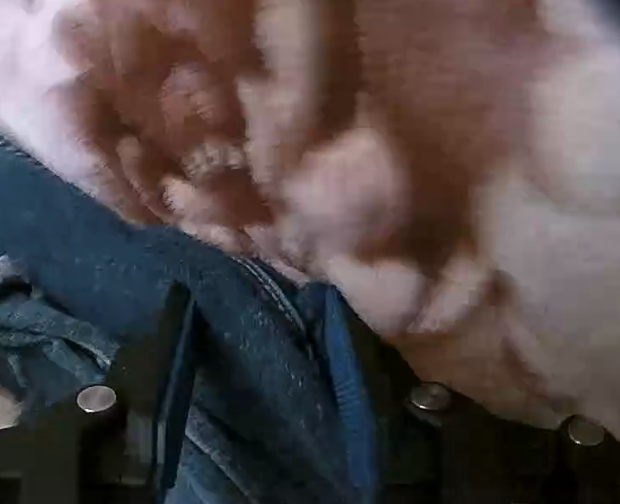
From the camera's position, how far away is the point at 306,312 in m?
0.110

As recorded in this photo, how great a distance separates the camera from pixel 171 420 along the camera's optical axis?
8.2 centimetres

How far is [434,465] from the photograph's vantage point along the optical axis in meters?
0.072

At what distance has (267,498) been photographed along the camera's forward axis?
11.2cm

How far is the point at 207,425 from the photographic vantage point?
0.380 feet

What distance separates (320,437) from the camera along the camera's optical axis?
106mm

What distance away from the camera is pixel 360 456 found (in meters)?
0.080

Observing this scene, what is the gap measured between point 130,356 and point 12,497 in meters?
0.036

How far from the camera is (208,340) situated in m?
0.115

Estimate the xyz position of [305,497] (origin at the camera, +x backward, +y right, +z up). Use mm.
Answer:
(-110, 0, -57)

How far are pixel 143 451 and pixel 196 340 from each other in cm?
3.9

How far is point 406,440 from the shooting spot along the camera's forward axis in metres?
0.078

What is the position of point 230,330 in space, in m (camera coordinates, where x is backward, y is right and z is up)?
(-0.112, -0.017, -0.017)

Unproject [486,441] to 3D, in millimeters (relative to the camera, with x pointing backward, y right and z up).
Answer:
(-73, 27, -30)
